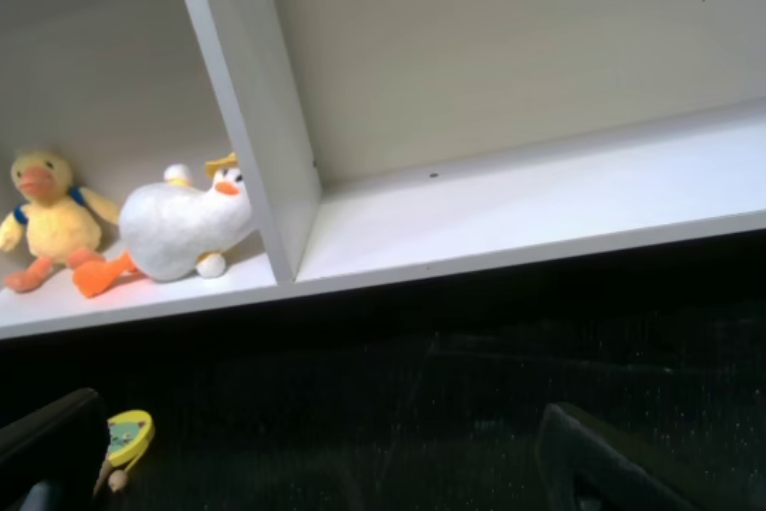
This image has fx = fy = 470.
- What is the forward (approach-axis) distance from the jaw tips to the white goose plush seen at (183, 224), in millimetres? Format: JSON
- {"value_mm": 237}
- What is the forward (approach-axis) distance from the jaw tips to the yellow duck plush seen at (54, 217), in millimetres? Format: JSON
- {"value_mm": 326}
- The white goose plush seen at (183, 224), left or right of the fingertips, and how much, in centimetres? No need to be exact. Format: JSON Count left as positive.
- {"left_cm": 11}
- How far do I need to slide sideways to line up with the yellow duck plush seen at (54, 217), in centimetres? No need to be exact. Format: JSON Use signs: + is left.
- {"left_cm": 27}
